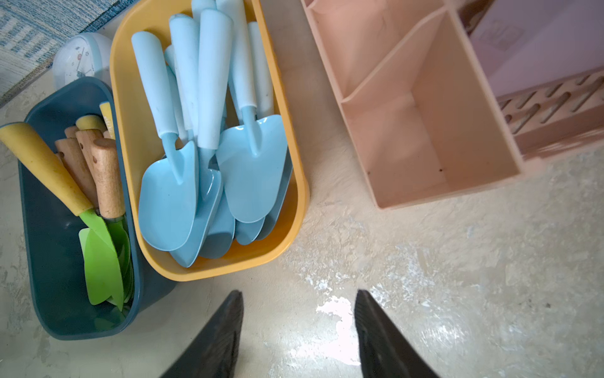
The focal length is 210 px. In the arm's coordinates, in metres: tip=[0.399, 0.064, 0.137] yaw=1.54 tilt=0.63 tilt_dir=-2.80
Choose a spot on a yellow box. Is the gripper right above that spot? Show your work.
Yellow box: pixel (149, 14)
Where the gripper would land: (331, 256)
Gap right in the image ≈ -0.165 m
Gap up in the image ≈ 0.220 m
Image right, in the arm's axes = (cos(yaw), sin(yaw)) = (cos(1.54), sin(1.54)) = (0.031, 1.000)
Image up, in the arm's axes = (-sin(yaw), cos(yaw)) = (-1.000, 0.031)
Move = gap right × image right + gap up × image up = -0.165 × (0.031, 1.000) + 0.220 × (-1.000, 0.031) = (-0.225, -0.158) m
Goal = tip + move = (0.399, 0.064) + (-0.225, -0.158) = (0.174, -0.094) m
Distance to move = √((-0.225)² + (-0.158)²) = 0.275 m
Lined up (within 0.02 m)? 0.275 ≥ 0.02, so no
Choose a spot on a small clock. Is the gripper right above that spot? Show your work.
Small clock: pixel (80, 59)
Where the gripper would land: (331, 256)
Gap right in the image ≈ -0.326 m
Gap up in the image ≈ 0.230 m
Image right, in the arm's axes = (cos(yaw), sin(yaw)) = (cos(1.54), sin(1.54)) = (0.031, 1.000)
Image up, in the arm's axes = (-sin(yaw), cos(yaw)) = (-1.000, 0.031)
Move = gap right × image right + gap up × image up = -0.326 × (0.031, 1.000) + 0.230 × (-1.000, 0.031) = (-0.240, -0.319) m
Goal = tip + move = (0.399, 0.064) + (-0.240, -0.319) = (0.159, -0.255) m
Distance to move = √((-0.240)² + (-0.319)²) = 0.399 m
Lined up (within 0.02 m)? 0.399 ≥ 0.02, so no
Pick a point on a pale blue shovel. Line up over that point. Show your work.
Pale blue shovel: pixel (170, 177)
Where the gripper would land: (331, 256)
Gap right in the image ≈ -0.147 m
Gap up in the image ≈ 0.071 m
Image right, in the arm's axes = (cos(yaw), sin(yaw)) = (cos(1.54), sin(1.54)) = (0.031, 1.000)
Image up, in the arm's axes = (-sin(yaw), cos(yaw)) = (-1.000, 0.031)
Move = gap right × image right + gap up × image up = -0.147 × (0.031, 1.000) + 0.071 × (-1.000, 0.031) = (-0.076, -0.145) m
Goal = tip + move = (0.399, 0.064) + (-0.076, -0.145) = (0.323, -0.081) m
Distance to move = √((-0.076)² + (-0.145)²) = 0.164 m
Lined up before moving (within 0.02 m)? 0.164 ≥ 0.02, so no
